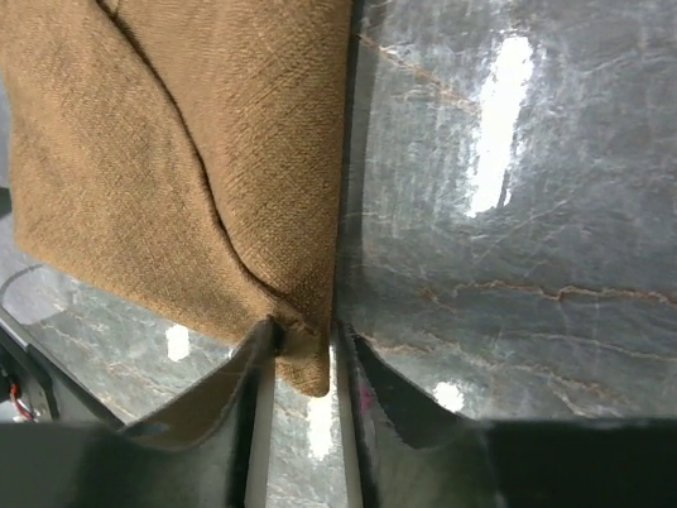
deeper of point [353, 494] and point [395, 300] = point [395, 300]
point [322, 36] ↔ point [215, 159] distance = 4.9 centimetres
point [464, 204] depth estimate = 12.4 centimetres
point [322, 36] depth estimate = 12.3 centimetres
